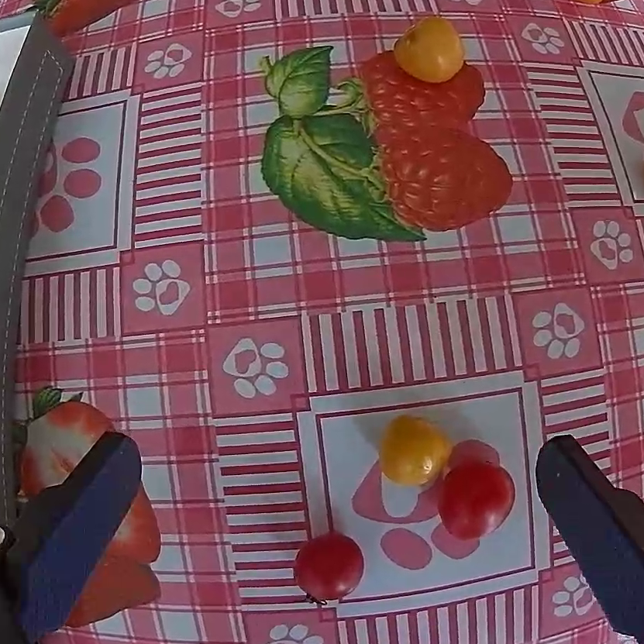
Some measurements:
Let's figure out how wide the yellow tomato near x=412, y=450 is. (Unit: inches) 0.8in
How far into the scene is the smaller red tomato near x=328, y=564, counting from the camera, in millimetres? 117mm
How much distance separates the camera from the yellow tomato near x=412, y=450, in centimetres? 12.4cm
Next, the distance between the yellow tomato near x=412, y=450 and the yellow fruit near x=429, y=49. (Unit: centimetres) 12.8cm
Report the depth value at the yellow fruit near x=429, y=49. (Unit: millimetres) 144mm
